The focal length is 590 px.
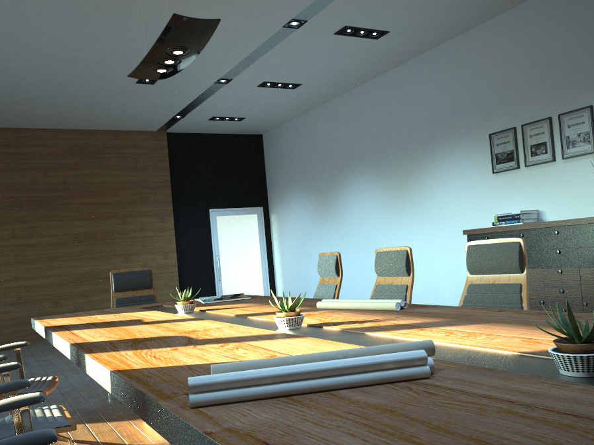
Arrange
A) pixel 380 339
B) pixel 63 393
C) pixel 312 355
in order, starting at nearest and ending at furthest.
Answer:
pixel 312 355 → pixel 380 339 → pixel 63 393

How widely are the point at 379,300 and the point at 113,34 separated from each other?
16.0 feet

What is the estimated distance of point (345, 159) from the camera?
9928 mm

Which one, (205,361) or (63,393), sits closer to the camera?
(205,361)

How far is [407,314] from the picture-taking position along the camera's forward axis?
285 centimetres

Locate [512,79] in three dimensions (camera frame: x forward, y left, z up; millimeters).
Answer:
(6891, -2480, 1652)

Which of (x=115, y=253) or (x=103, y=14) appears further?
(x=115, y=253)

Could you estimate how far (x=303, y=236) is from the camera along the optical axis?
11.3m

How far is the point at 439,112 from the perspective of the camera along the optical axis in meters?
7.94

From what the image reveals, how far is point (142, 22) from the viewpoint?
20.6 ft

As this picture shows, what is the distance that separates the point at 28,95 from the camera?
27.6 ft

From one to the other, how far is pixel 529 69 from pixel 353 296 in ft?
15.3

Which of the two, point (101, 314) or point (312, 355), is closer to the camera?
point (312, 355)

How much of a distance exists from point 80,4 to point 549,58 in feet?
16.0

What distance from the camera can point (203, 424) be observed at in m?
1.22

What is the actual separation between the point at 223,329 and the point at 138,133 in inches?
355

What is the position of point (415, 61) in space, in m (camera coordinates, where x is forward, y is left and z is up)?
(8.31, -1.65, 2.25)

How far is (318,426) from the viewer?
1.14 m

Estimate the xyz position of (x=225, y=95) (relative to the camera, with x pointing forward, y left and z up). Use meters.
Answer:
(9.35, 1.14, 2.01)

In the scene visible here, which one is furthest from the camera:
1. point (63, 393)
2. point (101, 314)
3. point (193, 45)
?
point (63, 393)

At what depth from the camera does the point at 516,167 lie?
6.85 m

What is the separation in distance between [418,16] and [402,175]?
247 centimetres

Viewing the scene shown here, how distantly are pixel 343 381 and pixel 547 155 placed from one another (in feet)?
19.0
